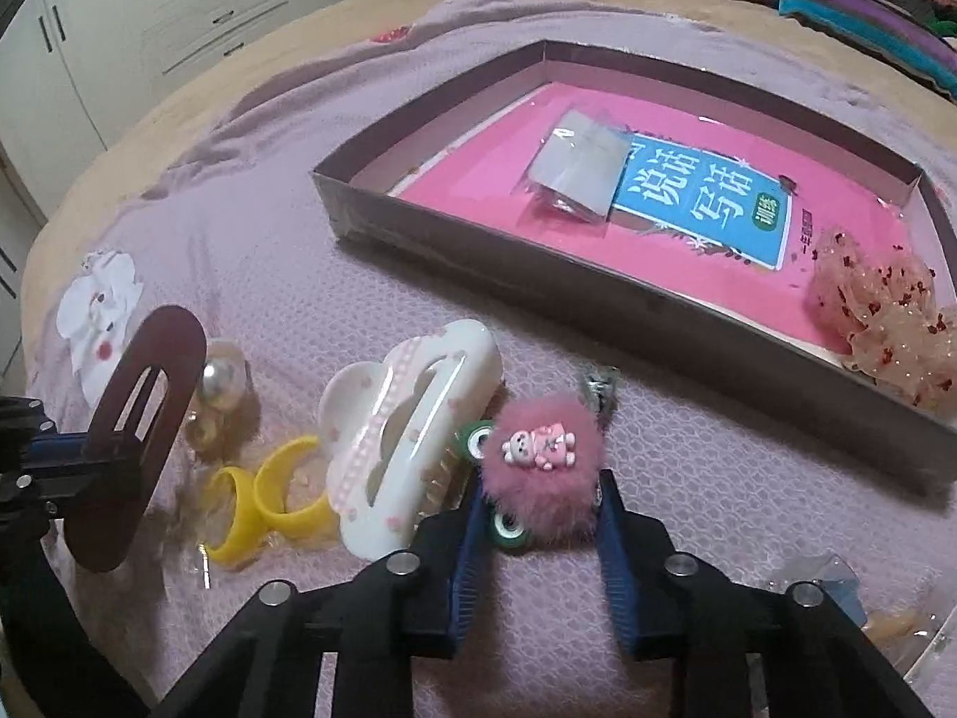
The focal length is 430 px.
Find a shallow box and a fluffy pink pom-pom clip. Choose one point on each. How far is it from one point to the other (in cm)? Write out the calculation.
Shallow box: at (398, 184), depth ≈ 20.9 cm
Fluffy pink pom-pom clip: at (542, 452), depth ≈ 10.7 cm
Difference across the image ≈ 14.7 cm
Depth difference = 20.9 − 10.7 = 10.2 cm
Total distance = √(difference across the image² + depth difference²) = √(14.7² + 10.2²) = 17.9 cm
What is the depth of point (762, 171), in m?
0.211
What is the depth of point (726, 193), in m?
0.194
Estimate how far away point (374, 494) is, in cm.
10.7
